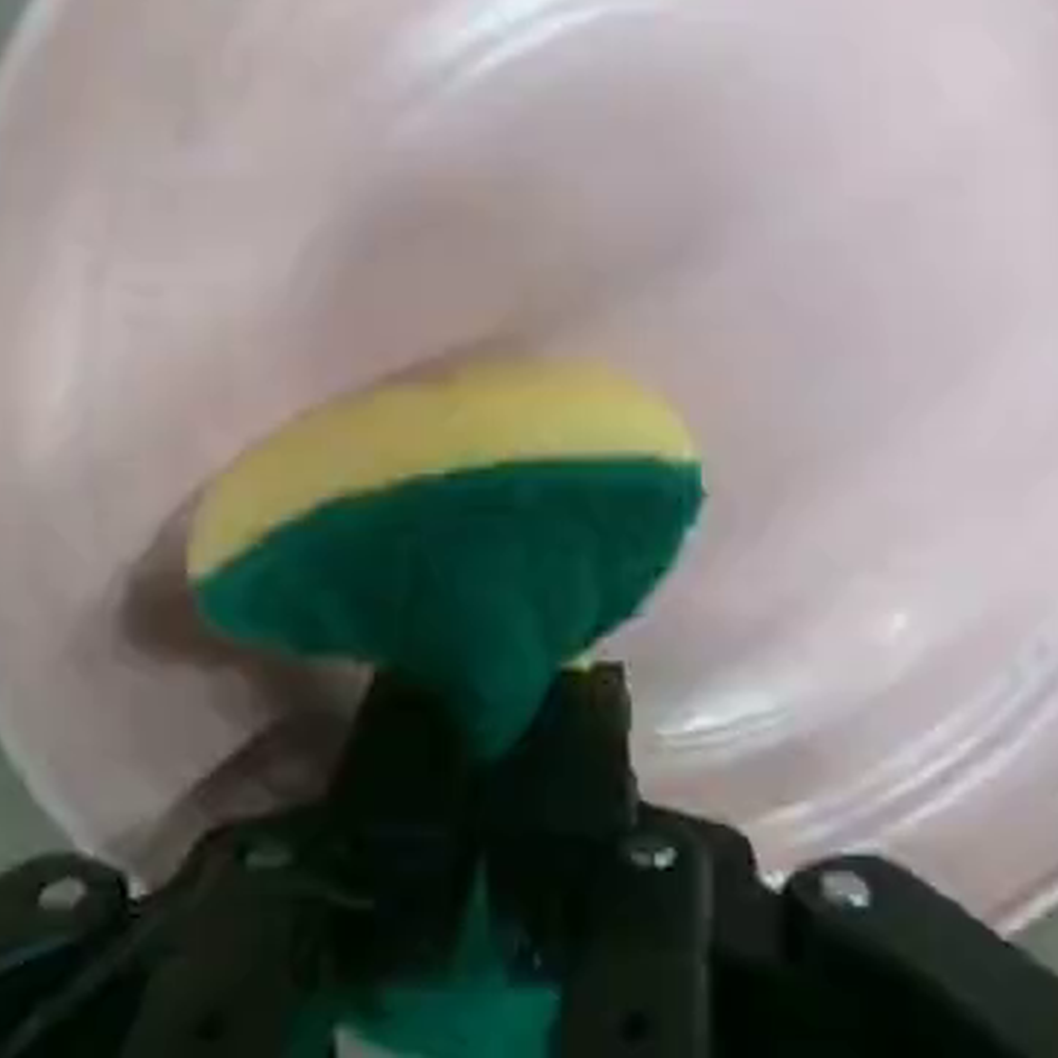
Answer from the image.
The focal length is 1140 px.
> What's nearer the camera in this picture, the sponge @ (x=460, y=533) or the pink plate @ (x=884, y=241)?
The sponge
